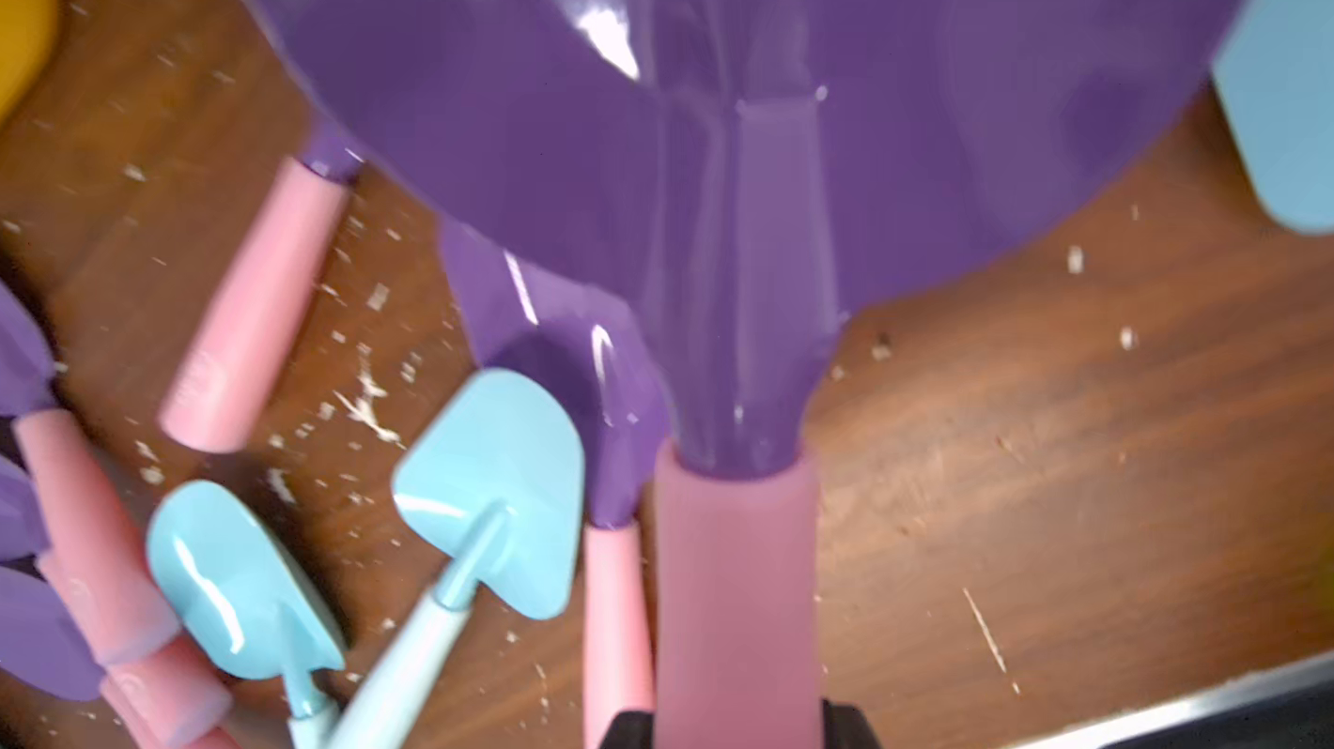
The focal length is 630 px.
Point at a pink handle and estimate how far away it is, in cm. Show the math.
Position in the image: (239, 351)
Opposite edges: (194, 448), (319, 176)
Span in pixels = sqrt((319 - 194)^2 + (448 - 176)^2) = 299 px
Physical span: about 10.7 cm
Depth = focal length * physical span / span in pixels = 630 * 10.7 / 299 = 22.5 cm
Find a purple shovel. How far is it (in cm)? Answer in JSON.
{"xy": [546, 328], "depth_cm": 21.2}
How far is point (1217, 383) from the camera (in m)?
0.169
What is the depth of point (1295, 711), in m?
0.177
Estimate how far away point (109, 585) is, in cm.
26.5
